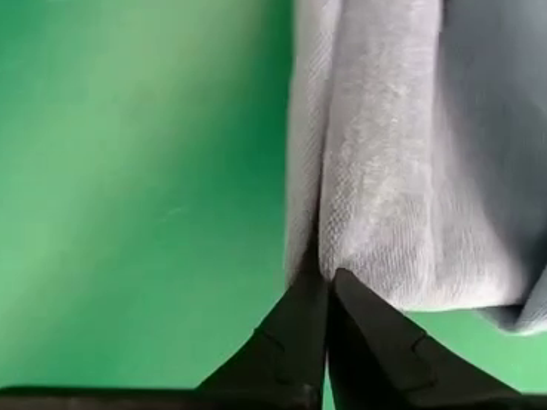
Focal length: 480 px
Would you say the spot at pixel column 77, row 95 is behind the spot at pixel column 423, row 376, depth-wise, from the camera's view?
yes
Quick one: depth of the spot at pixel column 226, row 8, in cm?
approximately 15.9 centimetres
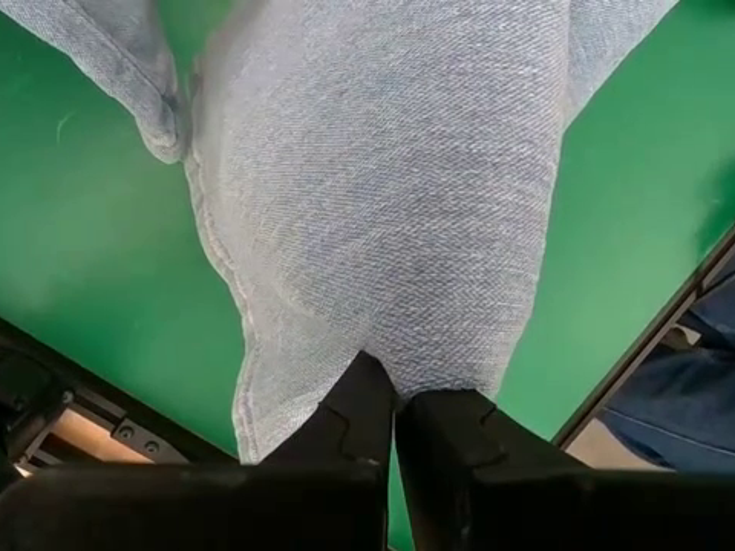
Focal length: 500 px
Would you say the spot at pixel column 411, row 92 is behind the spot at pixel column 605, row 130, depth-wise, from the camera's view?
no
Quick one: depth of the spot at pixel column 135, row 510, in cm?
approximately 3.4 centimetres
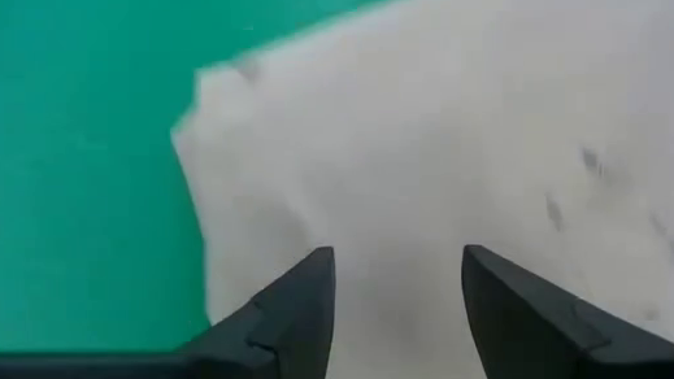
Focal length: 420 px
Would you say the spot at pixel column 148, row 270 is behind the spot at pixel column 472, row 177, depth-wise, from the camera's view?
yes
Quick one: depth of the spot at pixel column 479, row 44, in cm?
approximately 15.2 centimetres
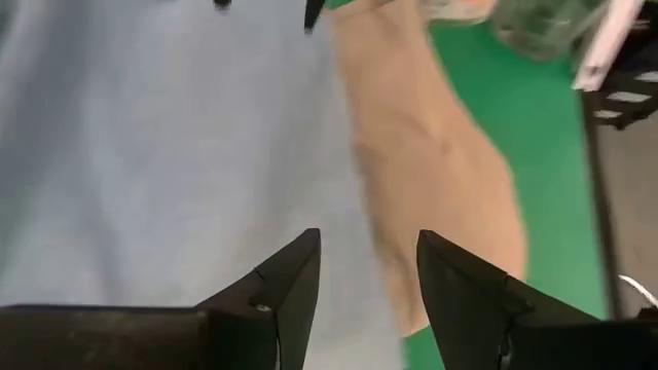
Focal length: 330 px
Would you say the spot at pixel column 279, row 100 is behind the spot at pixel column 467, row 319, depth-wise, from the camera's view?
yes
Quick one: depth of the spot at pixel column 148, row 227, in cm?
approximately 24.5 centimetres
